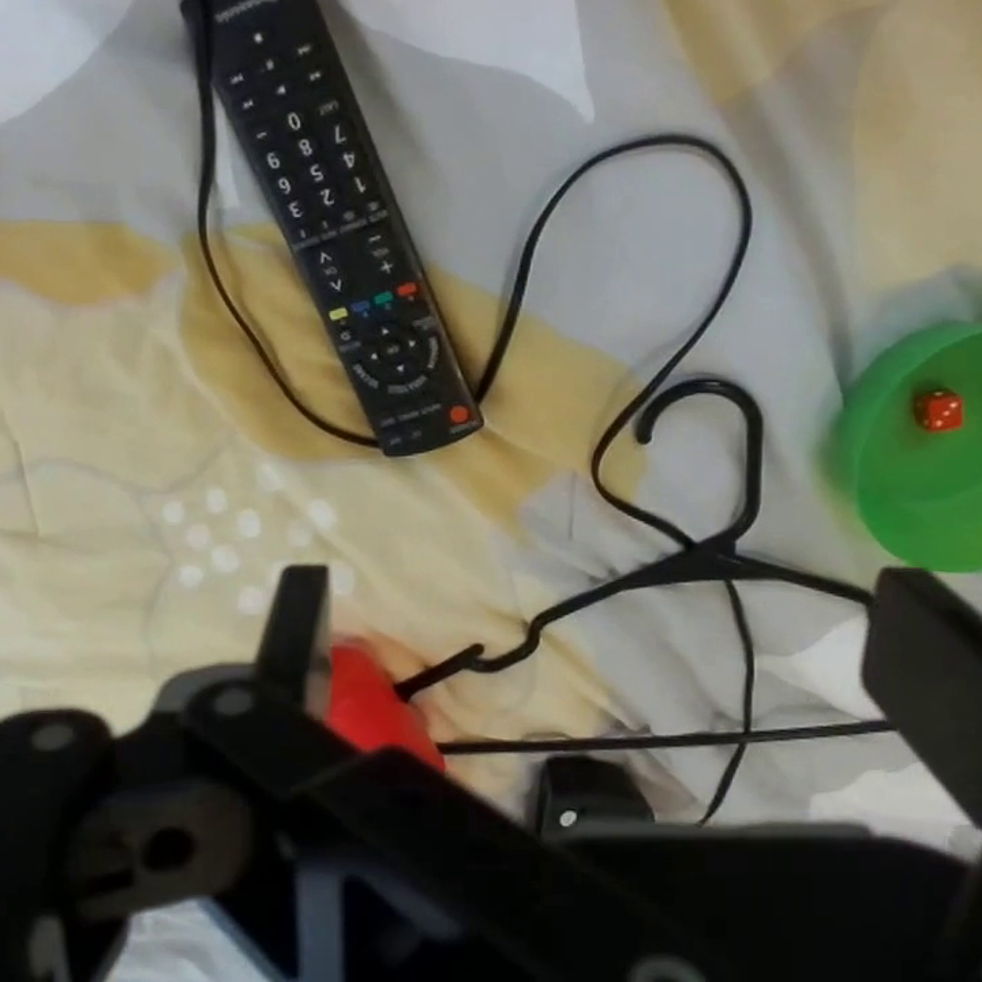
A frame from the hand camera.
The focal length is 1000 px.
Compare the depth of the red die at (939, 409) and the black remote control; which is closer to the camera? The black remote control.
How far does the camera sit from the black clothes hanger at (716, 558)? 495 mm.
